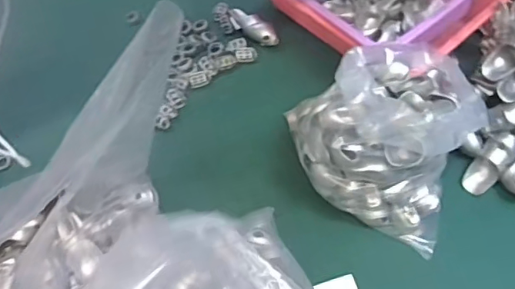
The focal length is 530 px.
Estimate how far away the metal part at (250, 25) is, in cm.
89.4
